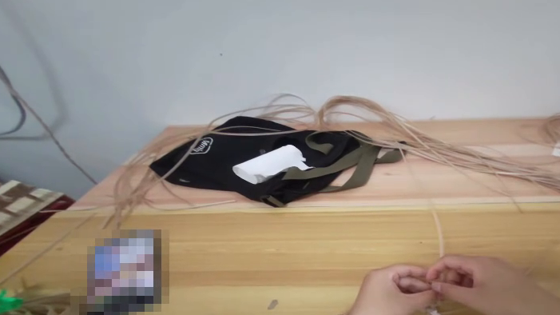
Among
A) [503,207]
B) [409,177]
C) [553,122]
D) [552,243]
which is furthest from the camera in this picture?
[553,122]

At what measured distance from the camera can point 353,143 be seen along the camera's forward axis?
0.562m

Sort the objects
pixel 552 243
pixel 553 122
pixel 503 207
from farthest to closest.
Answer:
1. pixel 553 122
2. pixel 503 207
3. pixel 552 243

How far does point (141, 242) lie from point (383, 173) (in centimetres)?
42.0

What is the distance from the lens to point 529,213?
0.959 ft

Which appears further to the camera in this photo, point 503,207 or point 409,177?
point 409,177

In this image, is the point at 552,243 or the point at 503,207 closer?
the point at 552,243

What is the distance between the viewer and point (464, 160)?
1.445ft

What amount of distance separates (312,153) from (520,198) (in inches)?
16.04

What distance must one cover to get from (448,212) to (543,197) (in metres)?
0.174

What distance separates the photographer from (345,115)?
0.693 metres

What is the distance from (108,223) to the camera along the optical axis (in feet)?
1.645

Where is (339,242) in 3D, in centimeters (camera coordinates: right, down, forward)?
(7.7, 15.8, 33.7)

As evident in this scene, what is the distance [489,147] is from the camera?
0.467 metres

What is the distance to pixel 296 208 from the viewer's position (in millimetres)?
429

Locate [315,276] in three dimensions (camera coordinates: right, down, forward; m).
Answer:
(0.036, 0.195, 0.289)

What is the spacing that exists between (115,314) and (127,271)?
7.6 cm

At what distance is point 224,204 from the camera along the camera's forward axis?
0.486 metres

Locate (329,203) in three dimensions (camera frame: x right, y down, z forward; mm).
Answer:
(78, 99, 424)

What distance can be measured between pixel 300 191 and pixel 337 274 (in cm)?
21.7

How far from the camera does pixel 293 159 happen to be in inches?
20.05

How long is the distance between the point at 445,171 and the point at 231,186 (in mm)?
409

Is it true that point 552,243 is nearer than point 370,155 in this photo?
Yes
